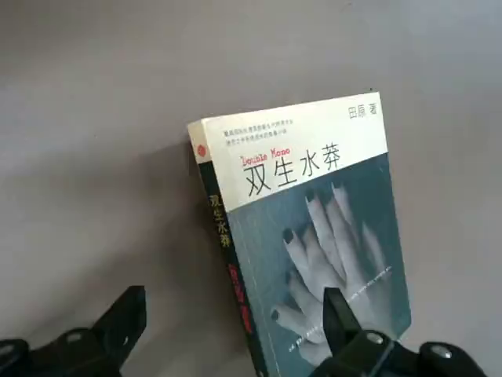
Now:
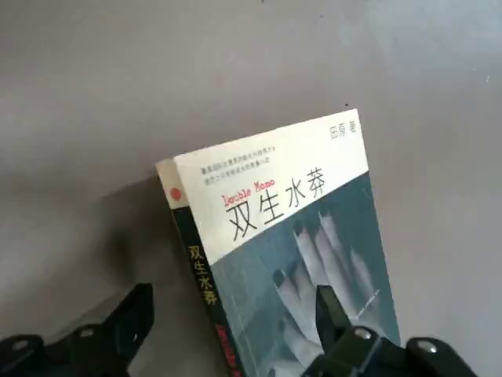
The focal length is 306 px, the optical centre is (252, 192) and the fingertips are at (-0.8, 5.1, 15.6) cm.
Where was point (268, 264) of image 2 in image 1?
[279, 222]
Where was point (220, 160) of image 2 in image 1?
[241, 126]
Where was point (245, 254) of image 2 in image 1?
[258, 209]
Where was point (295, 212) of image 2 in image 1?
[308, 180]
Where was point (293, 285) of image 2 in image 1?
[302, 245]
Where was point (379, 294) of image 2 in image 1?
[390, 270]
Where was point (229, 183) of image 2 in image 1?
[248, 147]
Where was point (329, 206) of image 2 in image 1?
[343, 179]
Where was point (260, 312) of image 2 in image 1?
[268, 261]
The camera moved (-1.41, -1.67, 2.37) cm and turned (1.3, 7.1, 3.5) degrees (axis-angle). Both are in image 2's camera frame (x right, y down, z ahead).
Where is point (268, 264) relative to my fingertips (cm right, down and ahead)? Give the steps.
In image 1: (279, 222)
Lens distortion: small
Without the rotation = (279, 222) rotated by (-1.3, -7.1, -3.5) degrees = (243, 228)
Parallax in y = 228 - 264 = -36 px
Pixels from centre = 228 - 192 = 36 px
Depth = (focal length * move down - pixels from centre * move ahead) / parallax = (306 * (-1.67) - 36 * 2.37) / (-36) = (-511.02 - 85.32) / (-36) = -596.34 / (-36) = 16.6 cm
Right of the camera = (x - centre x) * depth / focal length = (268 - 252) * 16.6 / 306 = 0.9 cm
Down from the camera = (y - centre y) * depth / focal length = (264 - 192) * 16.6 / 306 = 3.9 cm
From the fingertips = (right, down, depth) - fingertips = (0.9, 3.9, 16.6) - (-0.8, 5.1, 15.6) = (1.7, -1.2, 1.0) cm
Between the fingers? maybe
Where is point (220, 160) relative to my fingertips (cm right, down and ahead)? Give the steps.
In image 1: (241, 126)
Lens distortion: small
Without the rotation = (241, 126) rotated by (-1.3, -7.1, -3.5) degrees = (199, 134)
Parallax in y = 134 - 160 = -26 px
Pixels from centre = 134 - 192 = -58 px
Depth = (focal length * move down - pixels from centre * move ahead) / parallax = (306 * (-1.67) - (-58) * 2.37) / (-26) = (-511.02 - (-137.46)) / (-26) = -373.56 / (-26) = 14.4 cm
Right of the camera = (x - centre x) * depth / focal length = (220 - 252) * 14.4 / 306 = -1.5 cm
Down from the camera = (y - centre y) * depth / focal length = (160 - 192) * 14.4 / 306 = -1.5 cm
From the fingertips = (right, down, depth) - fingertips = (-1.5, -1.5, 14.4) - (-0.8, 5.1, 15.6) = (-0.7, -6.6, -1.2) cm
Between the fingers? no
